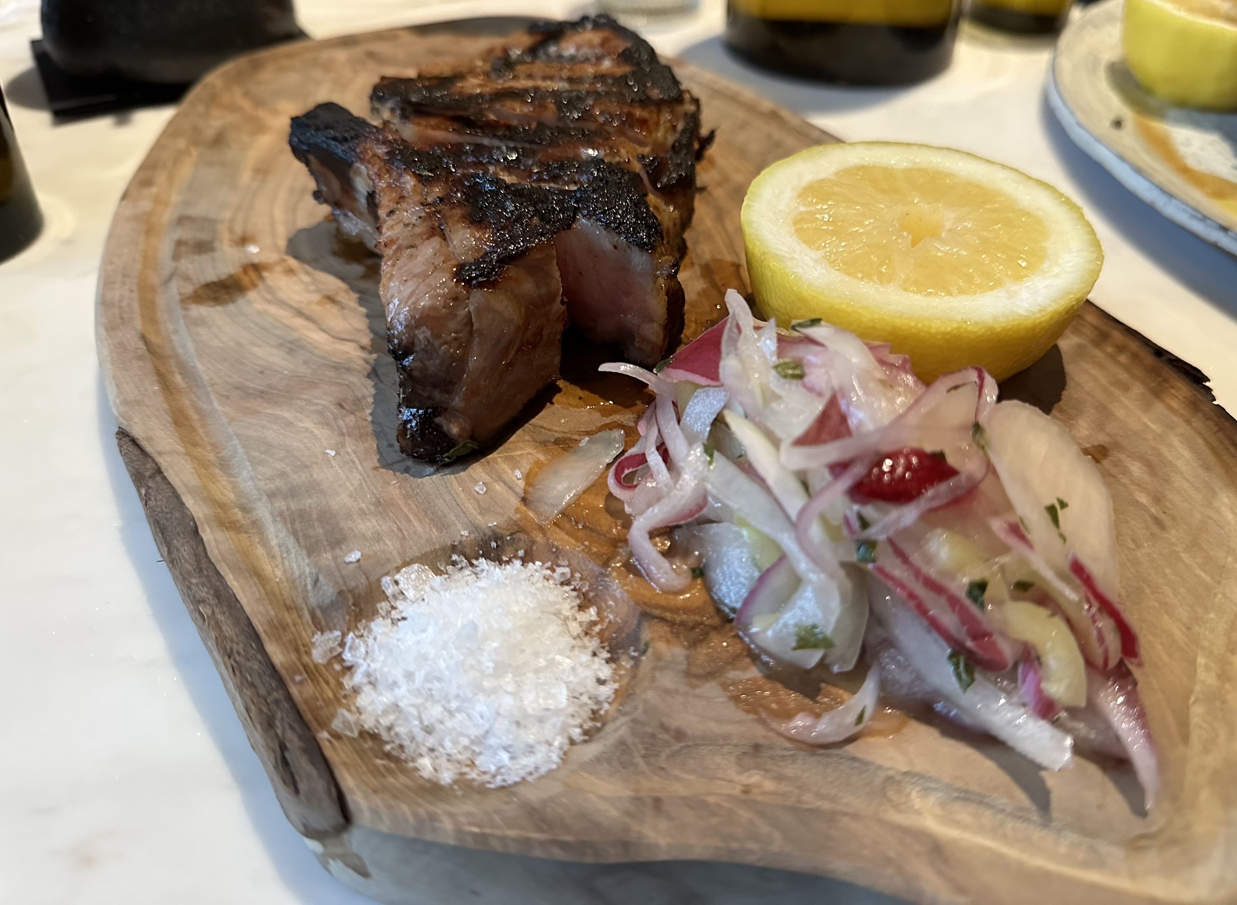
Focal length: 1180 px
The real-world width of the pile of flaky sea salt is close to 1.7 in.
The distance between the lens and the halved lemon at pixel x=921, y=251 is 8.7 in.
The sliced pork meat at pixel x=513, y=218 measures 3.2 in across.
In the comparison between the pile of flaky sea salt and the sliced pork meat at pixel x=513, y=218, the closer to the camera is the pile of flaky sea salt.
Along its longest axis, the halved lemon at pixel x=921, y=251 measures 2.6 in.
